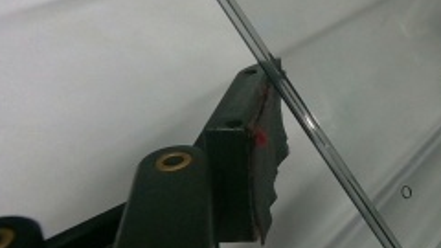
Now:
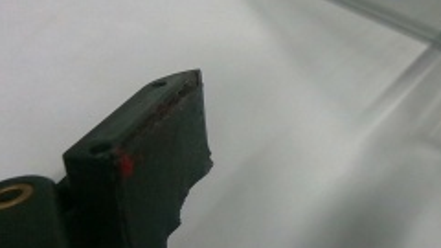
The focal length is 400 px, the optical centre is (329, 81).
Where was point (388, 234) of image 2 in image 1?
out of view
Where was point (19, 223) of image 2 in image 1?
on the gripper
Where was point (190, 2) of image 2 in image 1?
[85, 148]
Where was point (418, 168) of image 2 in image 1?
out of view
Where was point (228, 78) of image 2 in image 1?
out of view
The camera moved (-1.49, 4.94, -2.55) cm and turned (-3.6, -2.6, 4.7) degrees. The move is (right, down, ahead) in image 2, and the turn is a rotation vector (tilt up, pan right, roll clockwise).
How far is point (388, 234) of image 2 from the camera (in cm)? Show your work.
Match in image 1: out of view, so can't triangulate
Depth by eye ≈ 12.2 cm
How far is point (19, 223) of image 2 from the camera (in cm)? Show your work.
Match in image 1: it moves with the camera, so can't triangulate
Depth by eye ≈ 5.7 cm
